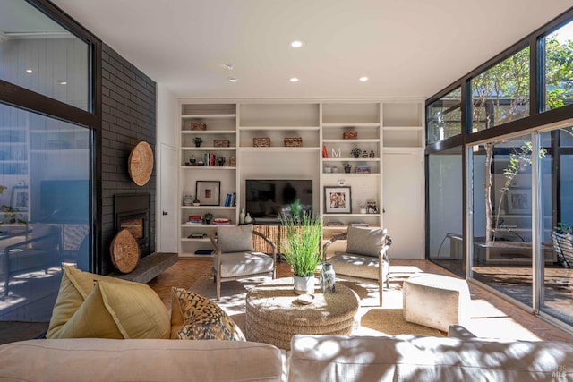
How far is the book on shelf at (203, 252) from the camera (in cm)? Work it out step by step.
Edges: (194, 252), (213, 252)
Actual span ≈ 33.8 cm
Apparent span = 213 − 194 = 19 px
Focal length ≈ 310 px
Depth = focal length × actual span / apparent span = 310 × 33.8 / 19 = 551.5 cm
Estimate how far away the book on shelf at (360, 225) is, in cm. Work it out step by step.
Edges: (349, 224), (369, 224)
Actual span ≈ 36.0 cm
Apparent span = 369 − 349 = 20 px
Depth = focal length × actual span / apparent span = 310 × 36.0 / 20 = 558.0 cm
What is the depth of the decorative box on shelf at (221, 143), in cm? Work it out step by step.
Edges: (213, 143), (230, 143)
Actual span ≈ 32.2 cm
Apparent span = 230 − 213 = 17 px
Depth = focal length × actual span / apparent span = 310 × 32.2 / 17 = 587.2 cm
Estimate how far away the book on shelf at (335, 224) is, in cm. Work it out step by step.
Edges: (324, 223), (343, 224)
Actual span ≈ 34.3 cm
Apparent span = √((343 − 324)² + (224 − 223)²) = 19 px
Depth = focal length × actual span / apparent span = 310 × 34.3 / 19 = 559.6 cm
